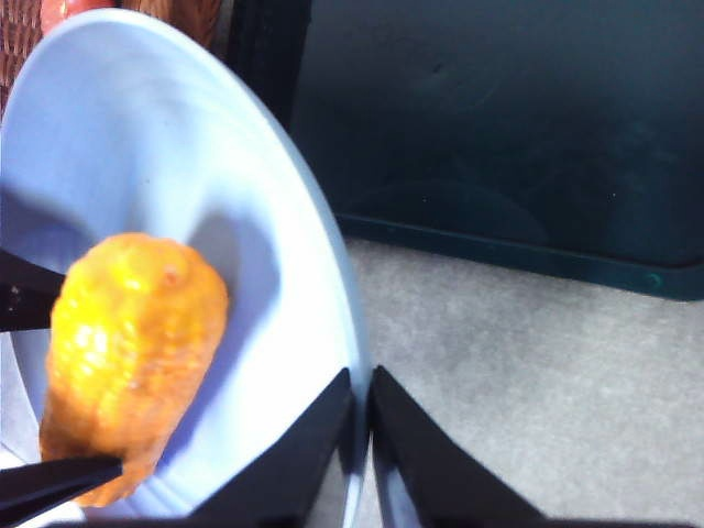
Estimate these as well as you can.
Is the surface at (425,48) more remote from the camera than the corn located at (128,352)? yes
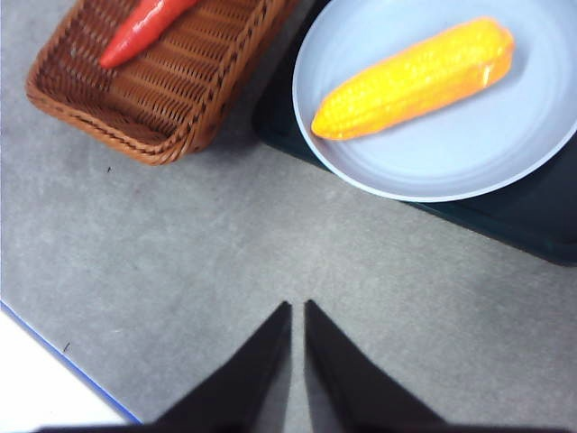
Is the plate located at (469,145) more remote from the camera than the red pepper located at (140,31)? no
